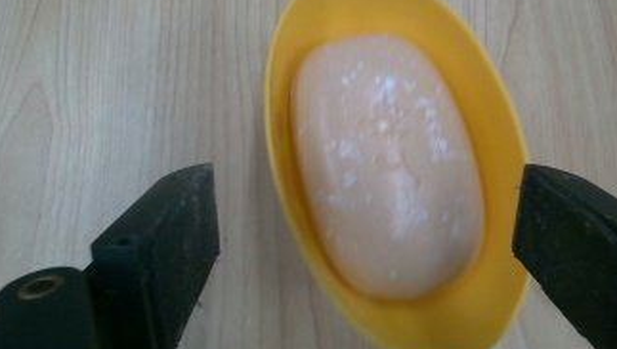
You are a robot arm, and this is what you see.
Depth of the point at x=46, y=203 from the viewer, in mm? The range from the camera to the point at x=46, y=203 is 183 millimetres.
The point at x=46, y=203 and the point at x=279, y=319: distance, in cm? Straight-line distance, the point at x=46, y=203 to the point at x=279, y=319: 11.1 centimetres.
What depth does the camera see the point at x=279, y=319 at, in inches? The range from the camera to the point at x=279, y=319 is 6.6 inches.
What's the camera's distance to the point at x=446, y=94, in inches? The point at x=446, y=94 is at a depth of 5.4 inches.
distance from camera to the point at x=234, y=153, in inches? The camera is separated from the point at x=234, y=153 by 7.3 inches.
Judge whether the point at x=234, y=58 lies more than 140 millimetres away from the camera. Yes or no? Yes
